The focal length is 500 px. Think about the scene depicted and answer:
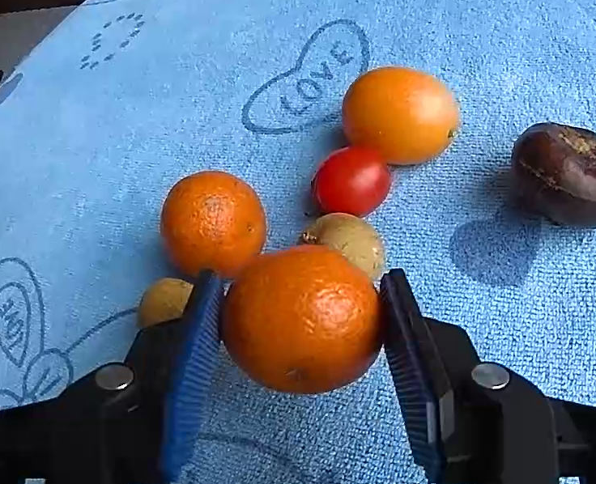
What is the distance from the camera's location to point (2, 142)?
1.000 feet

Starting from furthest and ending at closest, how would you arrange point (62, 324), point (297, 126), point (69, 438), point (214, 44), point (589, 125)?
1. point (214, 44)
2. point (297, 126)
3. point (62, 324)
4. point (589, 125)
5. point (69, 438)

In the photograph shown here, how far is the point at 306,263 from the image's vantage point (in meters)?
0.113

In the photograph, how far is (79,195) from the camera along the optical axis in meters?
0.247

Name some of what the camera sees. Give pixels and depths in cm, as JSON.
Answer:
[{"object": "small brownish fruit", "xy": [164, 300], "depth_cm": 16.5}, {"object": "small tomato", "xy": [351, 181], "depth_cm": 17.1}, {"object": "smooth orange fruit", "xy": [401, 113], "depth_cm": 16.8}, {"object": "dark brown fruit", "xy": [570, 175], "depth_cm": 13.2}]

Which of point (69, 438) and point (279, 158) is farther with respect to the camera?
point (279, 158)

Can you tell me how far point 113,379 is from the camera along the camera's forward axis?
0.081 meters

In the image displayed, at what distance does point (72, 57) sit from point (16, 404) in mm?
272

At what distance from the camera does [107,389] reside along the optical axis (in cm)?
7.8

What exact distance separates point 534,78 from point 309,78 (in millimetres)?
110

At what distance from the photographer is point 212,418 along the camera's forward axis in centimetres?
15.9

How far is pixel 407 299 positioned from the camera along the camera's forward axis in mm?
107

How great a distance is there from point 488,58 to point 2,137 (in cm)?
32.0

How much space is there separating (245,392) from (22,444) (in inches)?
3.80

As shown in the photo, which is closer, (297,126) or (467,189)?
(467,189)

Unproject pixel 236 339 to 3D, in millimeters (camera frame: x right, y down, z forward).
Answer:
(-14, 23, 113)

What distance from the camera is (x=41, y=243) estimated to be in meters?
0.235

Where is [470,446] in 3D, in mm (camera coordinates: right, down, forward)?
(27, 34, 73)
